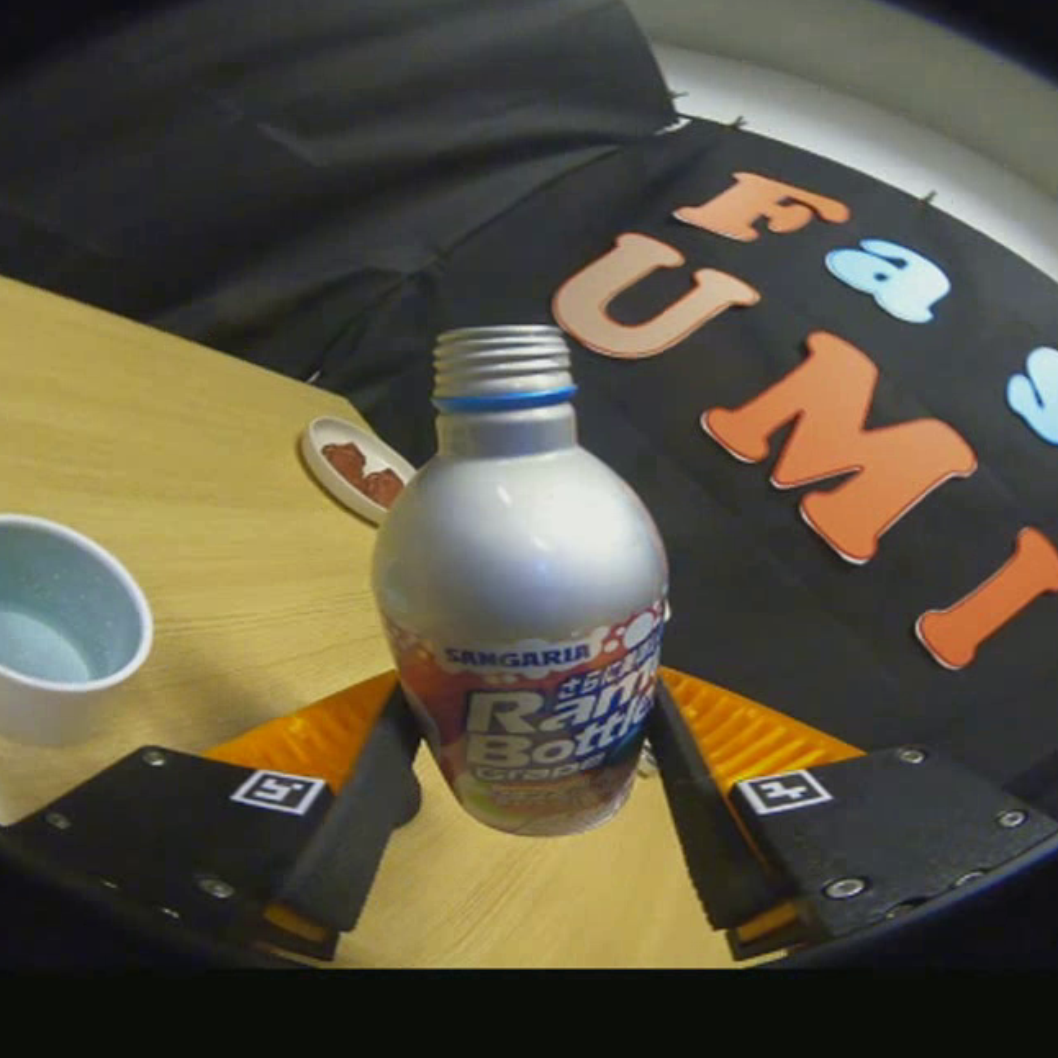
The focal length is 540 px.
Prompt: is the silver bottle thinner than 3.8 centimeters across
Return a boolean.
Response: False

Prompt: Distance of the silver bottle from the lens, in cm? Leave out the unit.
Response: 9.2

